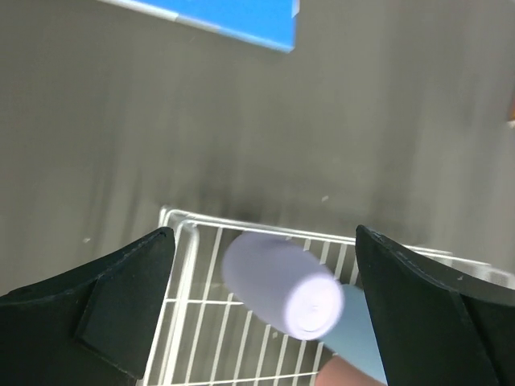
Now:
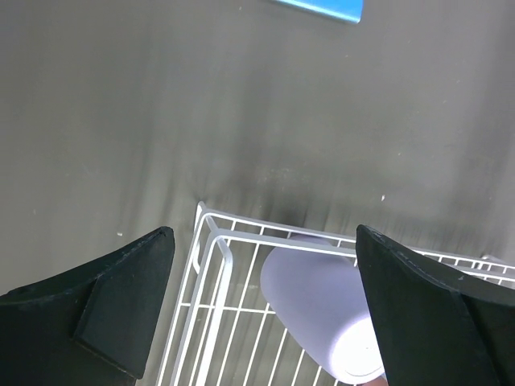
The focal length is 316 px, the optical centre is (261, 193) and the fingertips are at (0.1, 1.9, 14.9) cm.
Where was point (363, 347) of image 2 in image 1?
[311, 305]
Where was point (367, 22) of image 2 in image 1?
[298, 51]
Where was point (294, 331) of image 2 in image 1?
[256, 307]
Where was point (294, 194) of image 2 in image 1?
[247, 197]
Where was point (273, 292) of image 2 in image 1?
[235, 278]
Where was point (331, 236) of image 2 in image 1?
[283, 232]
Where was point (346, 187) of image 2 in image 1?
[294, 190]
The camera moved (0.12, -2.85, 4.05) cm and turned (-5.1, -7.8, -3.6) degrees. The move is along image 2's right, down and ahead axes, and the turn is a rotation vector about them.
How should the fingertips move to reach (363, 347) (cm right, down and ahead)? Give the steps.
Match in image 1: (311, 305)
Lens distortion: small
With the camera's turn undone = (311, 305) rotated by (5.1, 7.8, 3.6) degrees = (348, 281)
Shift in y = 281 − 347 = -66 px
Pixels from centre = 281 − 193 = 88 px
Depth = (focal length × move down − pixels from centre × move ahead) / shift = (316 × (-2.85) − 88 × 4.05) / (-66) = (-900.6 − 356.4) / (-66) = -1257 / (-66) = 19.0 cm
Right of the camera ≈ 6.2 cm
Down from the camera ≈ 9.5 cm
From the fingertips = (right, down, depth) − fingertips = (6.2, 9.5, 19.0) − (0.1, 1.9, 14.9) = (6.1, 7.6, 4.1) cm
Between the fingers? no
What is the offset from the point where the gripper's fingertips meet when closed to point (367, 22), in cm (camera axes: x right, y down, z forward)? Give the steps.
Match in image 1: (298, 51)
Lens distortion: small
With the camera's turn undone = (298, 51) rotated by (5.1, 7.8, 3.6) degrees = (356, 15)
Shift in x = 356 − 367 = -11 px
Pixels from centre = 356 − 261 = 95 px
Depth = (focal length × move right − pixels from centre × move ahead) / shift = (316 × 0.12 − 95 × 4.05) / (-11) = (37.92 − 384.75) / (-11) = -346.83 / (-11) = 31.5 cm
Right of the camera ≈ 10.7 cm
Down from the camera ≈ -17.3 cm
From the fingertips = (right, down, depth) − fingertips = (10.7, -17.3, 31.5) − (0.1, 1.9, 14.9) = (10.6, -19.2, 16.6) cm
Between the fingers? no
